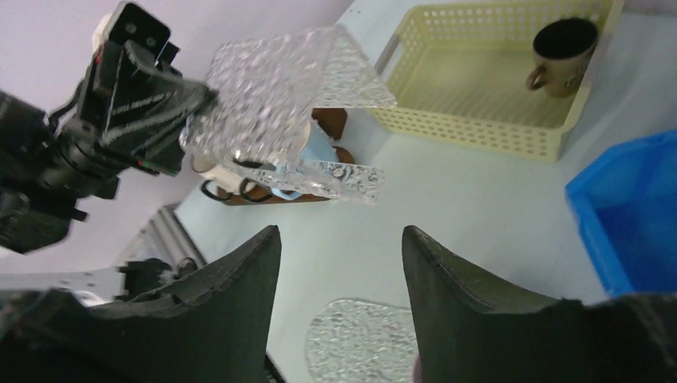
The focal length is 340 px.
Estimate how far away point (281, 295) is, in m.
0.537
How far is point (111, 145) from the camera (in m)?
0.237
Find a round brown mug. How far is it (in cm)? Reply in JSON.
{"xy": [565, 41], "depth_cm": 42.0}
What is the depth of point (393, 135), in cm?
57.6
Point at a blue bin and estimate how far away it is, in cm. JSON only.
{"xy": [621, 193], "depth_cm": 35.8}
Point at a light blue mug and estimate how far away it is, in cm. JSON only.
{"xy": [318, 151], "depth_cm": 48.8}
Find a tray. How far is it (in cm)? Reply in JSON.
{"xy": [459, 43], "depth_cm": 58.7}
